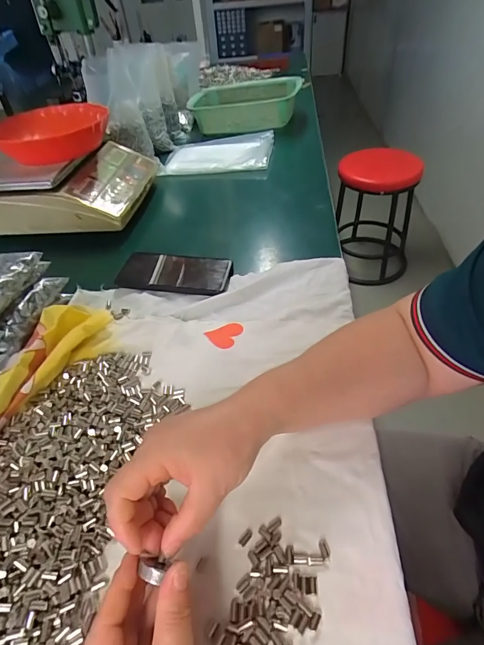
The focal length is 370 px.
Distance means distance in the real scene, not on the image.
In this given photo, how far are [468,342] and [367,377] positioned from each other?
0.269ft

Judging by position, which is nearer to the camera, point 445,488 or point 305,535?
point 305,535

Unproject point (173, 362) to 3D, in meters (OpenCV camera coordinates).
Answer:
(-0.079, 0.046, 0.426)

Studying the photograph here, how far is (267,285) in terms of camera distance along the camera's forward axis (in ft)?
1.651

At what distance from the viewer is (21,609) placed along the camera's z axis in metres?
0.257

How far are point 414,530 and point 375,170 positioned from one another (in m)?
1.302

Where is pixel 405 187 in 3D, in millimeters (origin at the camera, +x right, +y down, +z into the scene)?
(605, -498, 1353)

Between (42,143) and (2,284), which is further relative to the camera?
(42,143)

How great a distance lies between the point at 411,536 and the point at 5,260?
585mm

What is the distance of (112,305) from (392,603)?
44.1 centimetres

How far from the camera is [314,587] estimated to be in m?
0.260

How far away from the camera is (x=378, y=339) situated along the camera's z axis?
0.328 metres

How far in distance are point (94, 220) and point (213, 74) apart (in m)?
0.918

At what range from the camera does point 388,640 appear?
0.771 ft

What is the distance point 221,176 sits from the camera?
0.816m

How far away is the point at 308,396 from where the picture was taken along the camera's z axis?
10.88 inches

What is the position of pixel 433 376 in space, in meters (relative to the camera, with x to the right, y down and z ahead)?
(0.174, 0.049, 0.332)

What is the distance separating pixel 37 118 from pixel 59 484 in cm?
69.0

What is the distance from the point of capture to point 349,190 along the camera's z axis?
151.5 centimetres

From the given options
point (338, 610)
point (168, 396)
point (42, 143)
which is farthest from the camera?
point (42, 143)

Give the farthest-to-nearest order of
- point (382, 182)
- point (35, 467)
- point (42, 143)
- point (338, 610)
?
1. point (382, 182)
2. point (42, 143)
3. point (35, 467)
4. point (338, 610)

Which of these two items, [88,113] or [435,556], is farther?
[88,113]

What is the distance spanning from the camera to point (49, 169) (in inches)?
23.35
